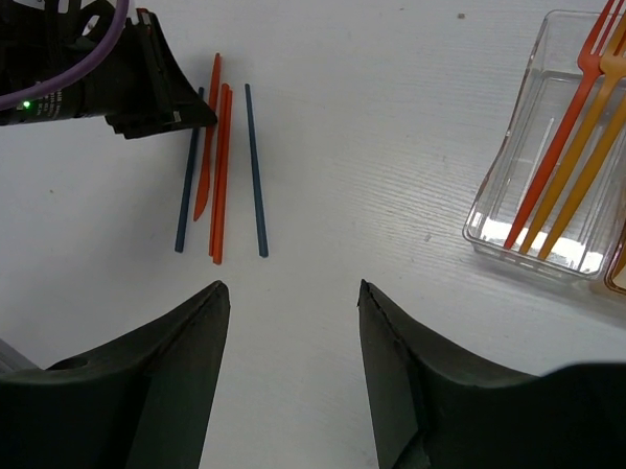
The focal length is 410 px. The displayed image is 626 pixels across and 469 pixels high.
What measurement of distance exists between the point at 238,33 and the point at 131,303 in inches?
12.75

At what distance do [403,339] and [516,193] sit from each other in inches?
10.53

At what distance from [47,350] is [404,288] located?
1.460ft

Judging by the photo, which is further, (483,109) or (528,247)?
(483,109)

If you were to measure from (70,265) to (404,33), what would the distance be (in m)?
0.464

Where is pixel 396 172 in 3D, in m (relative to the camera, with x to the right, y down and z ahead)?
(0.072, -0.053, 0.356)

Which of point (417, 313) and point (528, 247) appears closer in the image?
point (528, 247)

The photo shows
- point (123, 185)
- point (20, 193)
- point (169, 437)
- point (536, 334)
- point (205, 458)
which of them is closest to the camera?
point (169, 437)

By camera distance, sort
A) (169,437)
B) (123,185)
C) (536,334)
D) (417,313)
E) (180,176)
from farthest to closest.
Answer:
(123,185)
(180,176)
(417,313)
(536,334)
(169,437)

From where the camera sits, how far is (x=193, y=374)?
10.3 cm

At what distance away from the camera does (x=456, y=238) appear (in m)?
0.326

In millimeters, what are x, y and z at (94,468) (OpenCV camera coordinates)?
(-34, 36, 62)

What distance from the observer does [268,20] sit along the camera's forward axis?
0.446 meters

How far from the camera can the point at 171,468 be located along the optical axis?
88 mm

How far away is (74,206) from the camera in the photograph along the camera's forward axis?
1.706ft

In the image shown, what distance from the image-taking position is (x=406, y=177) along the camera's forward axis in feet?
1.155

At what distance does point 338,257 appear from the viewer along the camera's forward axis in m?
0.363

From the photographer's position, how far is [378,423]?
4.24 inches

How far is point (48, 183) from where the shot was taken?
55.1 centimetres

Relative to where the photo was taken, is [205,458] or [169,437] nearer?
[169,437]

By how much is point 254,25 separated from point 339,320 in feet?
1.086

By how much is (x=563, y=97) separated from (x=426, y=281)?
17.4cm

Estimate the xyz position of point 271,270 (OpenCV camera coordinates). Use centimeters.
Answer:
(-4.0, 3.4, 38.8)
